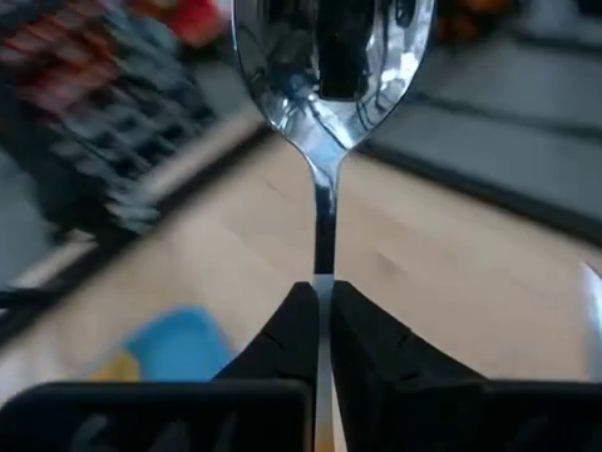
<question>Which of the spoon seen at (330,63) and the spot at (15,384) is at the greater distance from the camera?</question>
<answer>spot at (15,384)</answer>
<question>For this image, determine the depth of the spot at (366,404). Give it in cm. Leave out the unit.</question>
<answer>6.9</answer>
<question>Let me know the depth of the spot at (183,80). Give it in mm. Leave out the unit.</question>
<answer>2111</answer>
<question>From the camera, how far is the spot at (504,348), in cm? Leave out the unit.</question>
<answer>32.8</answer>
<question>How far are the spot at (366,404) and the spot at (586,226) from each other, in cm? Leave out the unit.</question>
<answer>38.4</answer>
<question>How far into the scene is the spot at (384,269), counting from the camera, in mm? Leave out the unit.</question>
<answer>429</answer>
